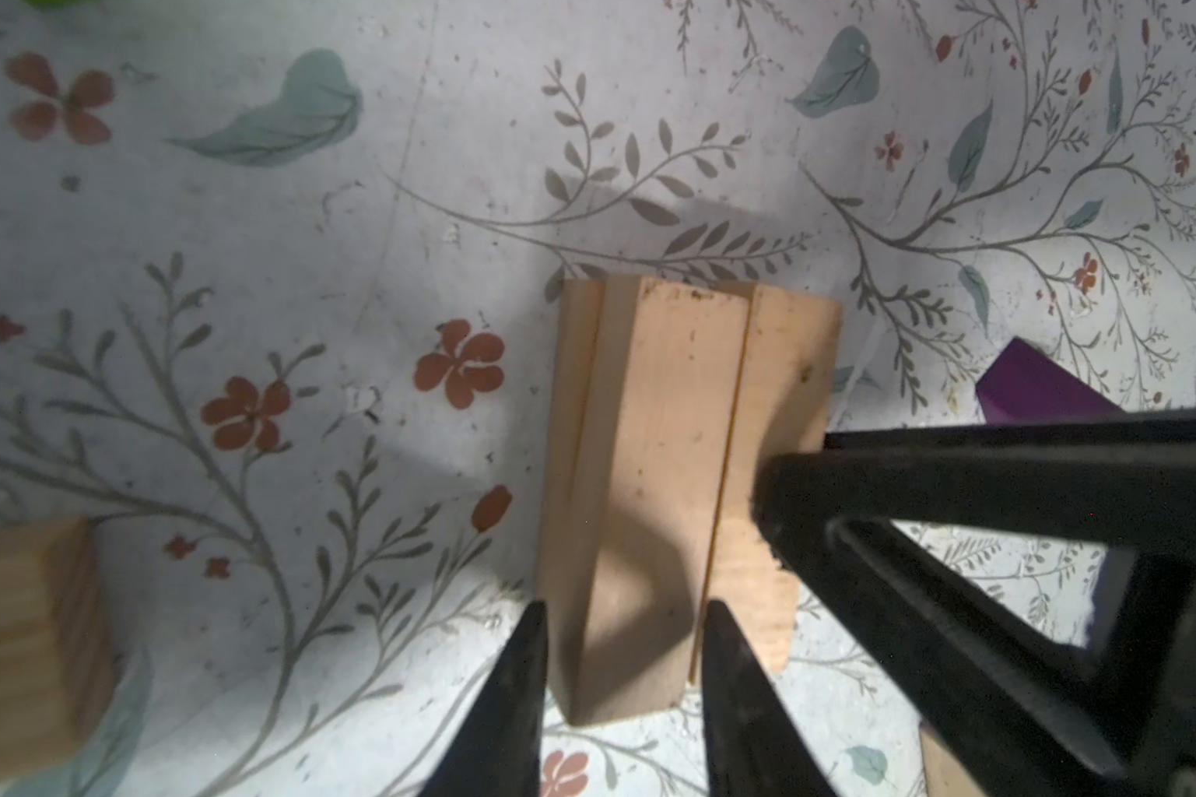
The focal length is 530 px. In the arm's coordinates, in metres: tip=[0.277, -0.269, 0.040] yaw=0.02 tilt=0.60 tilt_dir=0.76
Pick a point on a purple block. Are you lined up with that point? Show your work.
Purple block: at (1025, 389)
Going straight down, the gripper lands at: (620, 638)
Gap right in the image ≈ 0.165 m
Gap up in the image ≈ 0.026 m
Image right, in the arm's axes = (cos(yaw), sin(yaw)) = (cos(0.02), sin(0.02)) = (1.000, 0.020)
Image up, in the arm's axes = (-sin(yaw), cos(yaw)) = (-0.020, 1.000)
Move = gap right * image right + gap up * image up = 0.165 * (1.000, 0.020) + 0.026 * (-0.020, 1.000) = (0.164, 0.029) m
New position = tip + move = (0.277, -0.269) + (0.164, 0.029) = (0.441, -0.240) m
Distance to move = sqrt(0.164^2 + 0.029^2) = 0.167 m
Lined up (within 0.02 m)? 0.167 >= 0.02, so no
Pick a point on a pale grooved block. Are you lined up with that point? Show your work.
Pale grooved block: at (626, 532)
Going straight down, the gripper lands at: (620, 638)
Gap right in the image ≈ 0.000 m
Gap up in the image ≈ 0.018 m
Image right, in the arm's axes = (cos(yaw), sin(yaw)) = (cos(0.02), sin(0.02)) = (1.000, 0.020)
Image up, in the arm's axes = (-sin(yaw), cos(yaw)) = (-0.020, 1.000)
Move = gap right * image right + gap up * image up = 0.000 * (1.000, 0.020) + 0.018 * (-0.020, 1.000) = (0.000, 0.018) m
New position = tip + move = (0.277, -0.269) + (0.000, 0.018) = (0.277, -0.251) m
Distance to move = sqrt(0.000^2 + 0.018^2) = 0.018 m
Lined up (within 0.02 m)? 0.018 < 0.02, so yes
